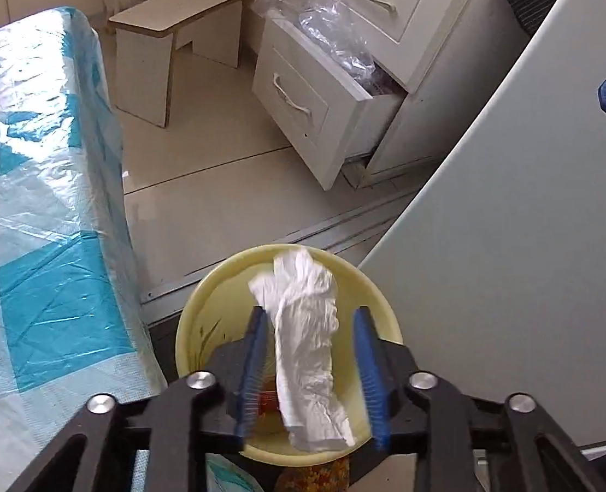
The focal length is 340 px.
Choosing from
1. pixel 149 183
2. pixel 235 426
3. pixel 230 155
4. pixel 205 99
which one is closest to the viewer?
pixel 235 426

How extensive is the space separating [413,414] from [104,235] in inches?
5.38

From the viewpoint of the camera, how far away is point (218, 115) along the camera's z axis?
0.780 meters

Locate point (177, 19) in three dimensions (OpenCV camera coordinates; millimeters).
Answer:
(-258, -457, 538)

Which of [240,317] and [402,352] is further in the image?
[240,317]

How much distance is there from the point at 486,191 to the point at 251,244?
0.443 m

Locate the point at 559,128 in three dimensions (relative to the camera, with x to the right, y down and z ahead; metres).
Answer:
(0.212, -0.095, 0.206)

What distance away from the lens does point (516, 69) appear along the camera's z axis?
21.3 cm

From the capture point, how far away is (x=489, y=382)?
1.289 feet

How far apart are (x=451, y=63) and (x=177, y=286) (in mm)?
591

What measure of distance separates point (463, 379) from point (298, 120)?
1.754 feet

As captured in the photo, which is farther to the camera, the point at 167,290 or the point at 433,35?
the point at 167,290

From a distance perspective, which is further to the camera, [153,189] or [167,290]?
[153,189]

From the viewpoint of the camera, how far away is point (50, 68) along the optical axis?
16.7 centimetres

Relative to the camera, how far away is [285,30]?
1.744 ft

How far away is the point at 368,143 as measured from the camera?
601 millimetres

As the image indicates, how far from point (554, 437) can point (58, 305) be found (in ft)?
0.529

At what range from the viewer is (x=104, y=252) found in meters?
0.124

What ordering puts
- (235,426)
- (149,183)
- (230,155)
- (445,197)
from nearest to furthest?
1. (235,426)
2. (445,197)
3. (149,183)
4. (230,155)

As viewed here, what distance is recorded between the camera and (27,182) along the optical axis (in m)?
0.125

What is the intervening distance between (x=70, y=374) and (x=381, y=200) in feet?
2.438

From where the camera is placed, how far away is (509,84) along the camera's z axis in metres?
0.225

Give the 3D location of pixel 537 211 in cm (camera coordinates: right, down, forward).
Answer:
(21.7, -3.0, 25.6)
